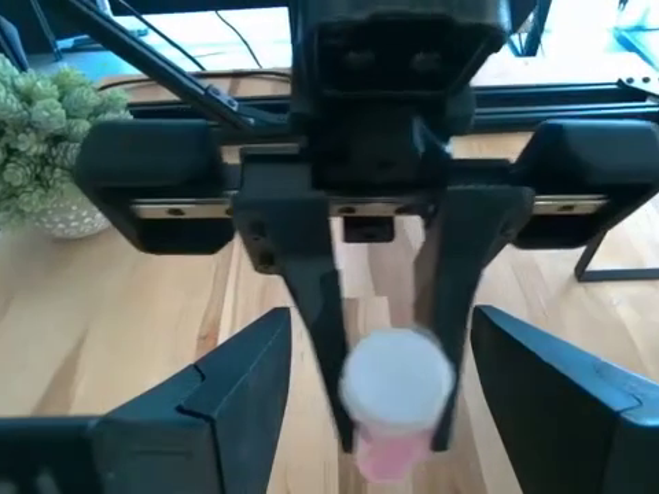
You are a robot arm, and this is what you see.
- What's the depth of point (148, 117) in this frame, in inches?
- 21.1 inches
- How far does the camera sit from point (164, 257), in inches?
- 15.8 inches
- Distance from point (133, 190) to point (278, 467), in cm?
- 21.3 centimeters
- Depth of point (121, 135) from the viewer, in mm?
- 128 millimeters
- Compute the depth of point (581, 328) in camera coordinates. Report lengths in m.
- 0.329 meters
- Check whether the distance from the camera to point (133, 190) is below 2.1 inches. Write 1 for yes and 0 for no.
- 0
